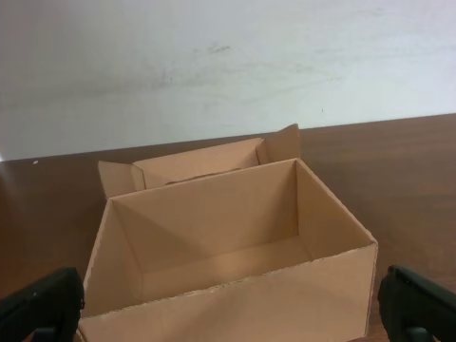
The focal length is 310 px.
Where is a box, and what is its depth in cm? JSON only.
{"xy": [232, 260], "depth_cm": 33.7}
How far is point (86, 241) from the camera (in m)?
0.399
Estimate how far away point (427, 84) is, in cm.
56.9
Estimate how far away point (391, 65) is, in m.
0.554
